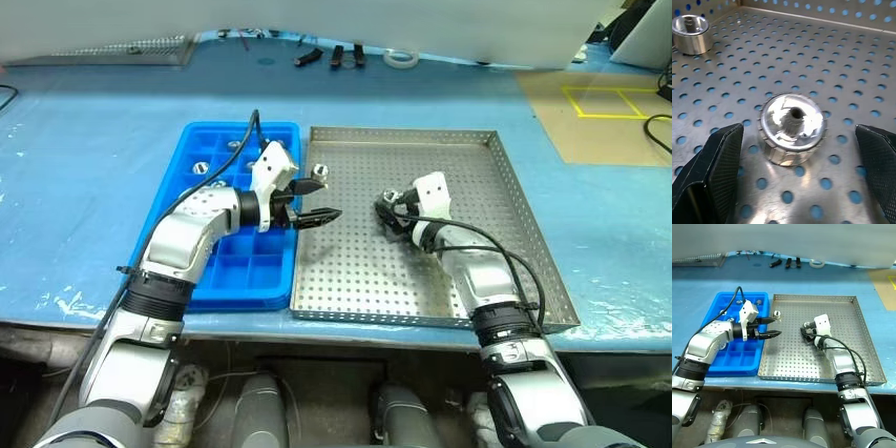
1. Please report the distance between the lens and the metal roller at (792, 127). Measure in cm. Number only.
9.1
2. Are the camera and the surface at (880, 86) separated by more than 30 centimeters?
No.
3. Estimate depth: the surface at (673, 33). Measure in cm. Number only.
15.7
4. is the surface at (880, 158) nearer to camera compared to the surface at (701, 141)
Yes.
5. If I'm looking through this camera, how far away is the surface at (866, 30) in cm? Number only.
20.8
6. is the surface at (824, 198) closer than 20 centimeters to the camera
Yes.
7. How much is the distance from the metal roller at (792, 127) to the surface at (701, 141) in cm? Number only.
6.2
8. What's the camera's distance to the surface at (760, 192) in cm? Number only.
9.5
